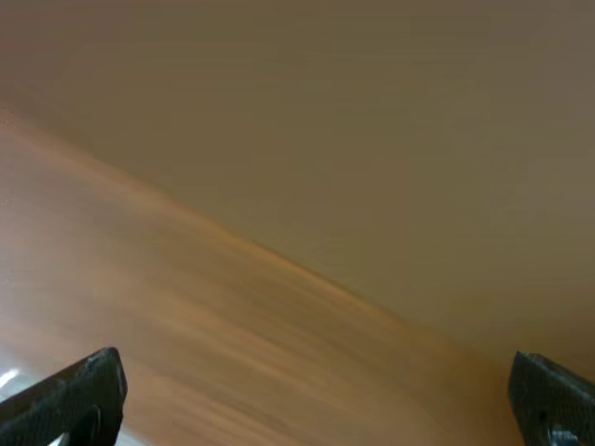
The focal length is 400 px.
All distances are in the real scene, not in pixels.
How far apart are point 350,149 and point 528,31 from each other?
20.4 cm

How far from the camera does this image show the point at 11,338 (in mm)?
417

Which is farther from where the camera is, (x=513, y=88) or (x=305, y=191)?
(x=305, y=191)

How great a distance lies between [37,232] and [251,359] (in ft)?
0.981

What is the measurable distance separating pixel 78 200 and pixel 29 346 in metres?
0.209

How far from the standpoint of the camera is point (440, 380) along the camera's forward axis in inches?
21.95

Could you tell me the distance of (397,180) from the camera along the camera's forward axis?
46.3 cm

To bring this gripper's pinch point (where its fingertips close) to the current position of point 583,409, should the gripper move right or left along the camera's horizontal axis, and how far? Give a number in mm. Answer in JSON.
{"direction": "right", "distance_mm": 43}

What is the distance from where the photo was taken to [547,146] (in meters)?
0.387

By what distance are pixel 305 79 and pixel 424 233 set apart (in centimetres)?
23.8

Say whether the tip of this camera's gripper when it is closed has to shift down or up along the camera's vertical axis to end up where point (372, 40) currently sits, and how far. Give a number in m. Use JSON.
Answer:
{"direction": "up", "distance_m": 0.207}

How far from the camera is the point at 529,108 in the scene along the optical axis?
0.369 metres

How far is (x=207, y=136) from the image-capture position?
0.501 metres

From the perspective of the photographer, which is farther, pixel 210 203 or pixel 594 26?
pixel 210 203

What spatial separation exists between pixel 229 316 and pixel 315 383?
13.5 cm

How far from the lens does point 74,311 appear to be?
1.494 ft

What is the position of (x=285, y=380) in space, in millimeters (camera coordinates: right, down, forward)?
(-13, 189, 481)

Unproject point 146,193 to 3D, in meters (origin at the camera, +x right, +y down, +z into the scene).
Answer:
(-0.212, -0.041, 0.588)

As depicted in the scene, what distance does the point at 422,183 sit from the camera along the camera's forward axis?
45.6cm

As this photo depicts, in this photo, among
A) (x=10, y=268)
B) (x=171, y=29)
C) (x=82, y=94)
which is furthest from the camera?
(x=82, y=94)

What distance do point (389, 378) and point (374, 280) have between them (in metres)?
0.134

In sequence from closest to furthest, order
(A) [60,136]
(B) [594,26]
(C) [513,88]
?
(B) [594,26] < (C) [513,88] < (A) [60,136]

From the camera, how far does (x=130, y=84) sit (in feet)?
1.586

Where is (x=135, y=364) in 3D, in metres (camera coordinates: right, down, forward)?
(-0.170, 0.150, 0.438)

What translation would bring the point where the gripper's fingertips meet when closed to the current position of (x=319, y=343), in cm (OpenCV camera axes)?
(2.3, 12.5, 43.7)

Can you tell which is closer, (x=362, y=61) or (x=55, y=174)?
(x=362, y=61)

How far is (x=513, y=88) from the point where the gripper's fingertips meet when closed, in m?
0.369
